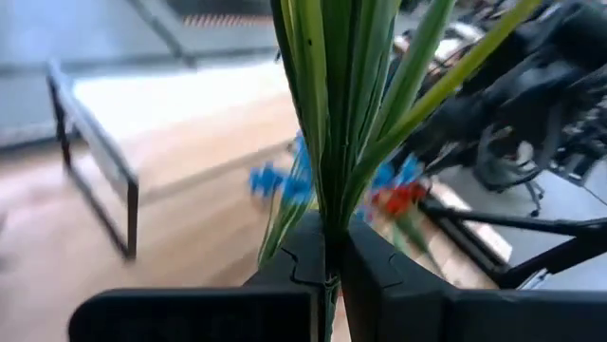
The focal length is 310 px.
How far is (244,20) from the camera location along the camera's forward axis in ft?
9.631

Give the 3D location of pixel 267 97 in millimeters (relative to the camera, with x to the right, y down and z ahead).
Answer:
(-69, -140, 567)

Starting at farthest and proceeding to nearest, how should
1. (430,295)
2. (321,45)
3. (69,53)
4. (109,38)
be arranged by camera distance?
(109,38)
(69,53)
(321,45)
(430,295)

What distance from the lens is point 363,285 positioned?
76 millimetres

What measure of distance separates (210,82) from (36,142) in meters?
0.284

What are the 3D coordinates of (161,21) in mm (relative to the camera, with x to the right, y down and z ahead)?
(-1117, -1182, 2371)

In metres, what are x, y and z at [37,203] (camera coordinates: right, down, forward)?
(-0.381, 0.043, 0.432)

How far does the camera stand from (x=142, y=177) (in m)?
0.358

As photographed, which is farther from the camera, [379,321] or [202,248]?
[202,248]

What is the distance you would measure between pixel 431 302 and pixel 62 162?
1.960 feet

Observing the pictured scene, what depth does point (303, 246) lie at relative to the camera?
77mm

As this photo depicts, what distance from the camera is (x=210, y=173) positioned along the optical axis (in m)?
0.404

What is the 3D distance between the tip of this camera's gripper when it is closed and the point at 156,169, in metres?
0.326

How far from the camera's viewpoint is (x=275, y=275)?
63 millimetres

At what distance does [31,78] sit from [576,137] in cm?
270.6

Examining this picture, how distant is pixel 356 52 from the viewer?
0.252ft

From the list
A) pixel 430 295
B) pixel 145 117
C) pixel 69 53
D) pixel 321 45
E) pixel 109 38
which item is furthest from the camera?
pixel 109 38

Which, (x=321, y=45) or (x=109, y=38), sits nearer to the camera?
(x=321, y=45)

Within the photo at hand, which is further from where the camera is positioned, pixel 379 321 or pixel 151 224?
pixel 151 224

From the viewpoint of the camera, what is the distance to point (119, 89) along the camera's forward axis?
43.0 cm

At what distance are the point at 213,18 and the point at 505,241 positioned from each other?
2813mm

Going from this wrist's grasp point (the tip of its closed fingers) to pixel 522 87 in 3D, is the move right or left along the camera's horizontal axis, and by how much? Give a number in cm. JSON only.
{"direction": "right", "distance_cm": 22.1}

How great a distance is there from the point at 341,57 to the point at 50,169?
563 mm

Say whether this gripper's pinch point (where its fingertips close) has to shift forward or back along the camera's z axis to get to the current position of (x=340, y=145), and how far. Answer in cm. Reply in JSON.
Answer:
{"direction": "back", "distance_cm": 2.4}

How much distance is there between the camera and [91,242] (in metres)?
0.429

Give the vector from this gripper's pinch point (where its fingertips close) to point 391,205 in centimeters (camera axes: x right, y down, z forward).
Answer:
(18.6, 5.4, 59.3)

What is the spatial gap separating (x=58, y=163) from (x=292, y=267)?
1.862 feet
